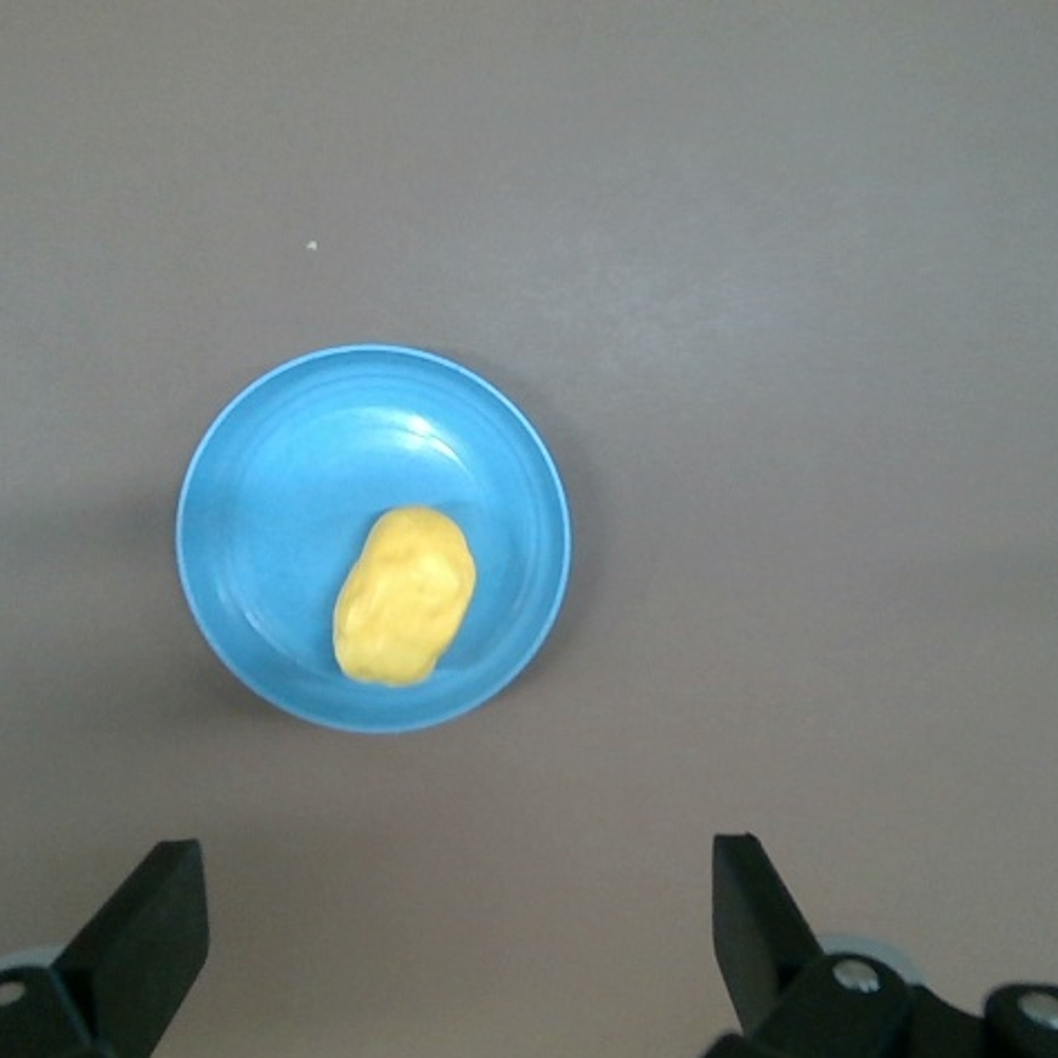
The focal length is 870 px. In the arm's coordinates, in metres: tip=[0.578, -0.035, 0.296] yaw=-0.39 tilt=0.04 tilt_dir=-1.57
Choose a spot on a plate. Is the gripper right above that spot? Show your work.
Plate: pixel (349, 434)
Going straight down, the gripper lands at: (482, 569)
Error right in the image ~ -0.066 m
Error up in the image ~ 0.071 m
Image right, in the arm's axes = (cos(yaw), sin(yaw)) = (cos(-0.39), sin(-0.39)) = (0.925, -0.380)
Image up, in the arm's axes = (-sin(yaw), cos(yaw)) = (0.380, 0.925)
Move = error right * image right + error up * image up = -0.066 * (0.925, -0.380) + 0.071 * (0.380, 0.925) = (-0.034, 0.091) m
New position = tip + move = (0.578, -0.035) + (-0.034, 0.091) = (0.544, 0.056) m
Distance to move = sqrt((-0.034)**2 + 0.091**2) = 0.097 m
Lined up (within 0.02 m)? 0.097 >= 0.02, so no
